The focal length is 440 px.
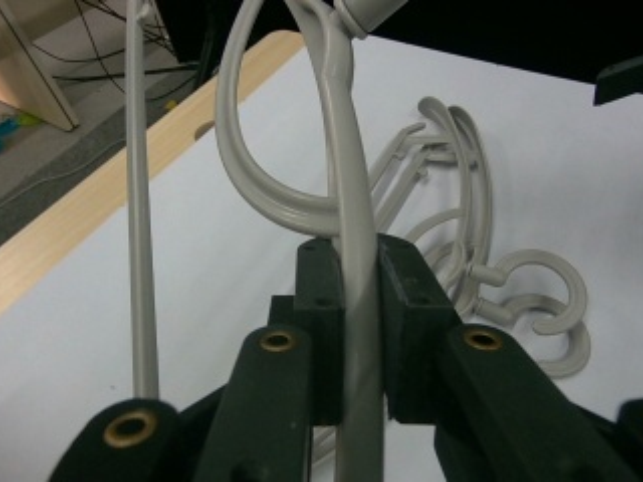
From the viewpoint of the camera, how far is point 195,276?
1.230 ft

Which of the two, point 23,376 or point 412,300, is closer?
point 412,300

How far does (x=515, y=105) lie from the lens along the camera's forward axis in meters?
0.49

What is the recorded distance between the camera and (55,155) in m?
1.55

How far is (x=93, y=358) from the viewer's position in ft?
1.09

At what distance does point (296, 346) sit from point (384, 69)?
21.42 inches

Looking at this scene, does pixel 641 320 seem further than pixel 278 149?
No

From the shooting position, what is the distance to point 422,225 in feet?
1.28

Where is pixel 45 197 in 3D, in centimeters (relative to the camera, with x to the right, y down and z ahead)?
(-91.0, -14.2, 141.9)

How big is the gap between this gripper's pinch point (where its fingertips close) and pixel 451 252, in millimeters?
278

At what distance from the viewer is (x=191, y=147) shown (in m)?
0.48

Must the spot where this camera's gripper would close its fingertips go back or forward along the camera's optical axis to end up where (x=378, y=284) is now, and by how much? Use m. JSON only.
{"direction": "back", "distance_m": 0.019}

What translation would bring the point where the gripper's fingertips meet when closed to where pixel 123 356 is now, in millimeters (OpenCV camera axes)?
(-160, 81, 218)

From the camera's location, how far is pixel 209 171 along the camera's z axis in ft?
1.49

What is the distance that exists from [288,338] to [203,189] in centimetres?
39.1

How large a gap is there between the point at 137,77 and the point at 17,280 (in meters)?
0.28

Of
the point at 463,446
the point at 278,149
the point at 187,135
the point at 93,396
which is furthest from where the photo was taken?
the point at 187,135

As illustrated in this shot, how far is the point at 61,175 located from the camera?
1.48m

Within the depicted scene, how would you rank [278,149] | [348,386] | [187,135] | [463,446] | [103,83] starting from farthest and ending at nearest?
[103,83] > [187,135] > [278,149] > [348,386] > [463,446]

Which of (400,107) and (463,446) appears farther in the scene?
(400,107)

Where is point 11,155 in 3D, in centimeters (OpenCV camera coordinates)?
(-112.5, -31.0, 155.8)

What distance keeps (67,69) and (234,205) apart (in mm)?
1821

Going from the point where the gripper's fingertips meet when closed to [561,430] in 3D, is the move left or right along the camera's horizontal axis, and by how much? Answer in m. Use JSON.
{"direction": "right", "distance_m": 0.020}

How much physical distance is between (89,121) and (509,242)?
5.643 ft

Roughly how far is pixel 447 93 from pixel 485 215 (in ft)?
0.64

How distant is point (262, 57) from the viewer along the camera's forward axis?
61.5cm

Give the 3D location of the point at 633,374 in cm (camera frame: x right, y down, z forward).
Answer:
(21.6, 9.2, 30.1)
